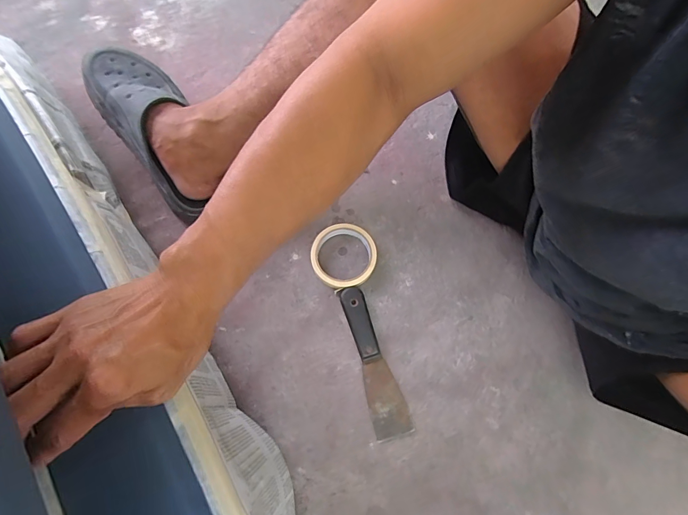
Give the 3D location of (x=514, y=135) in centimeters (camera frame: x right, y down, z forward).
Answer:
(19.3, -13.8, 40.9)

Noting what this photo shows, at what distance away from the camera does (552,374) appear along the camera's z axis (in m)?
0.499

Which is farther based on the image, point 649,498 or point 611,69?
point 649,498

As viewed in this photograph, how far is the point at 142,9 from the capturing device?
27.31 inches

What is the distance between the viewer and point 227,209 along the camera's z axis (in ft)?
0.863

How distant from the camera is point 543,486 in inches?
17.64

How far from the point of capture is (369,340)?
0.488m

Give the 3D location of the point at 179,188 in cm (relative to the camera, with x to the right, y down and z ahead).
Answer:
(-23.1, -9.7, 50.9)

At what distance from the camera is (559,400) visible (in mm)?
488

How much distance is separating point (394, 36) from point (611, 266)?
0.253 metres

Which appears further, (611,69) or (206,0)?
(206,0)

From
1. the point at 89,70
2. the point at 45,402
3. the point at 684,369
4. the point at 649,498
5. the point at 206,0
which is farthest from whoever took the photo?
the point at 206,0

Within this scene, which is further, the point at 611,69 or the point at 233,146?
the point at 233,146

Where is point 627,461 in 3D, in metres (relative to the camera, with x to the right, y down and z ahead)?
(0.357, 0.258, 0.458)

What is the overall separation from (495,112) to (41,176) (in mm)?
463

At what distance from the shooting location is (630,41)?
20.9 cm

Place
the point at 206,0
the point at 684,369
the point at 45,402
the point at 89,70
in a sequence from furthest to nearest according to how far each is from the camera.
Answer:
the point at 206,0 > the point at 89,70 > the point at 684,369 > the point at 45,402

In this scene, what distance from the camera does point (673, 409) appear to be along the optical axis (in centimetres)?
41.4

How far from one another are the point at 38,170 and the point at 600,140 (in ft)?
1.542

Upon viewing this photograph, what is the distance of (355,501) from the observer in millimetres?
442

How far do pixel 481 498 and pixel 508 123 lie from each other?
0.446 m

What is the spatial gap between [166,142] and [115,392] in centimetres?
35.8

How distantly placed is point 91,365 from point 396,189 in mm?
465
